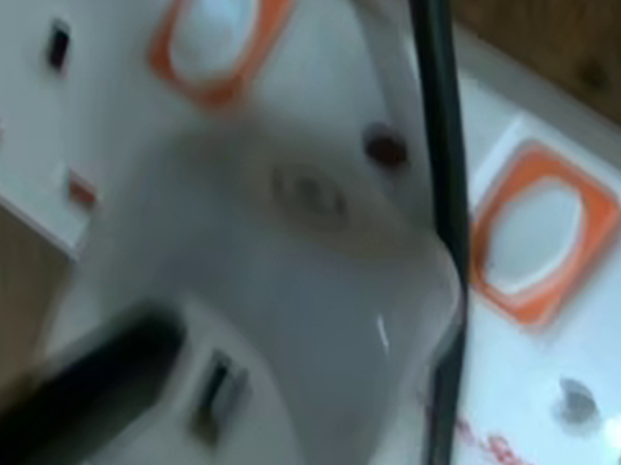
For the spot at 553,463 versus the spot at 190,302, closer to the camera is the spot at 190,302.
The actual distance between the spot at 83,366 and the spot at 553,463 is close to 73 millimetres.
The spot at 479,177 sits 114 millimetres from the camera.
